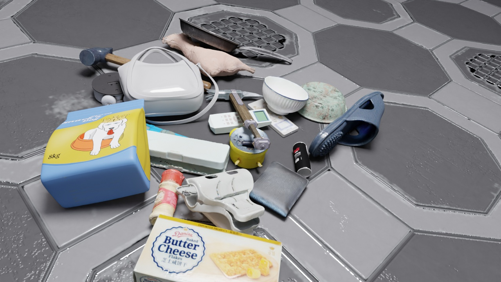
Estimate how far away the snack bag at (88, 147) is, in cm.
65.6
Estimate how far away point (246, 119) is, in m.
0.775
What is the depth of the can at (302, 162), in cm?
77.1
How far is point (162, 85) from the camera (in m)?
0.808
